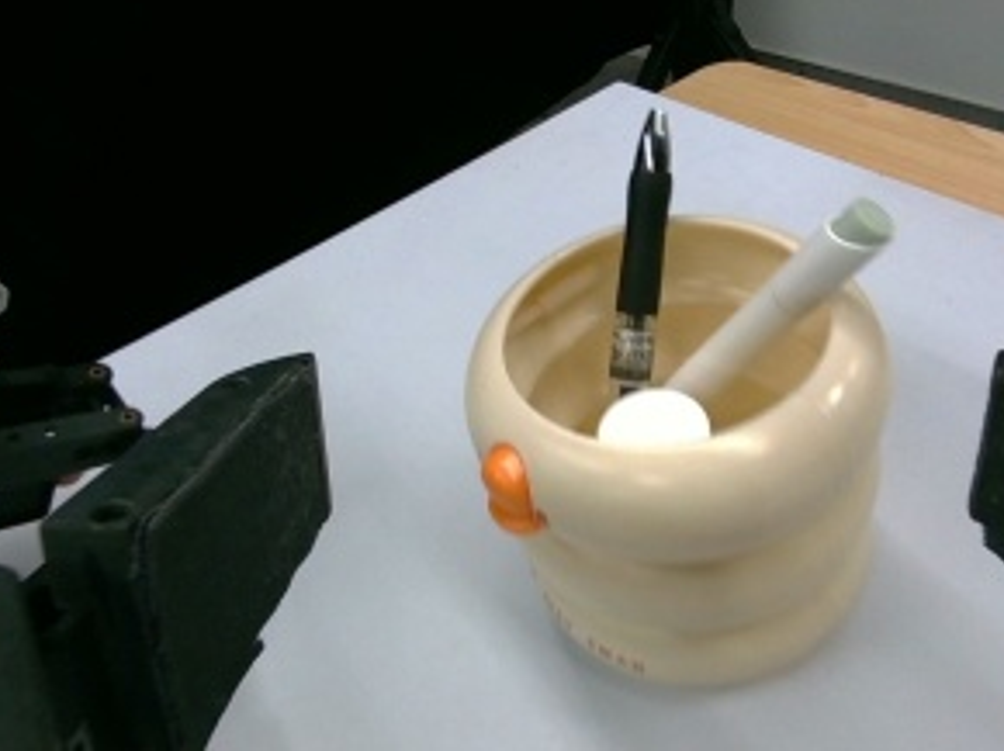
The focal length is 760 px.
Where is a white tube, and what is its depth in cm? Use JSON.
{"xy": [849, 240], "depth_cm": 15.2}
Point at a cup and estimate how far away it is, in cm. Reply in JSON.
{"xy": [697, 541], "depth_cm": 15.1}
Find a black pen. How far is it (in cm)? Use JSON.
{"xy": [649, 185], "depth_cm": 18.9}
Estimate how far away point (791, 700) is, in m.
0.204
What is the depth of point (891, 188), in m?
0.364
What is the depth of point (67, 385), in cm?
25.6
